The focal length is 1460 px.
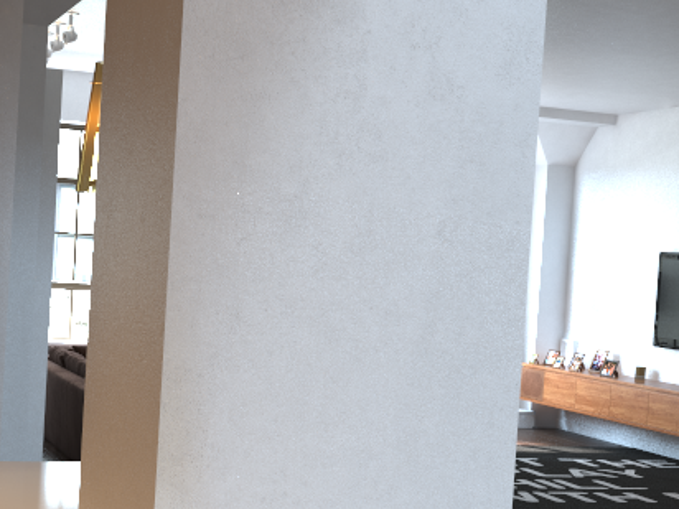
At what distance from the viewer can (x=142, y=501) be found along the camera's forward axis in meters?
2.25

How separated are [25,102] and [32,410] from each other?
68.2 inches

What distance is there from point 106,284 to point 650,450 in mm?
10595

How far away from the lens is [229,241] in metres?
2.21

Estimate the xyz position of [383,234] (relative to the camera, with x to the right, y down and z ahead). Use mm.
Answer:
(69, -30, 2298)

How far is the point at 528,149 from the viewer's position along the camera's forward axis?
2.38 metres

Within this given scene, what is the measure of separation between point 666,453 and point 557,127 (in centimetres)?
328

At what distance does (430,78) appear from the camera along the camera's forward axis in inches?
91.4

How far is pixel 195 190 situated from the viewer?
2.19m

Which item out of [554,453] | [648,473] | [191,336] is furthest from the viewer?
[554,453]

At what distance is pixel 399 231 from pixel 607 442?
11262 mm

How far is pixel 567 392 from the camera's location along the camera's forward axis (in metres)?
13.1

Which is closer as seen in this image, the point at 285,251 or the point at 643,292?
the point at 285,251

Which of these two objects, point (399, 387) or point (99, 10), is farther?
point (99, 10)

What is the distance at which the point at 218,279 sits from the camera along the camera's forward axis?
221 centimetres

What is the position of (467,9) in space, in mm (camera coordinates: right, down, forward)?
(203, -389, 2340)

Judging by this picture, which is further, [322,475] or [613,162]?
[613,162]

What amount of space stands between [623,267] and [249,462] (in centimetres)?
1134

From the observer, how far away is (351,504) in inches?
90.0

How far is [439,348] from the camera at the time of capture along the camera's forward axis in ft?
7.66

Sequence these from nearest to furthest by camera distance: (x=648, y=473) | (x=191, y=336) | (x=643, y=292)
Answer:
(x=191, y=336) → (x=648, y=473) → (x=643, y=292)

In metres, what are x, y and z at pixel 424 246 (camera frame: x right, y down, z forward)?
(0.13, -0.01, 2.32)

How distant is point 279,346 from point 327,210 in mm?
224
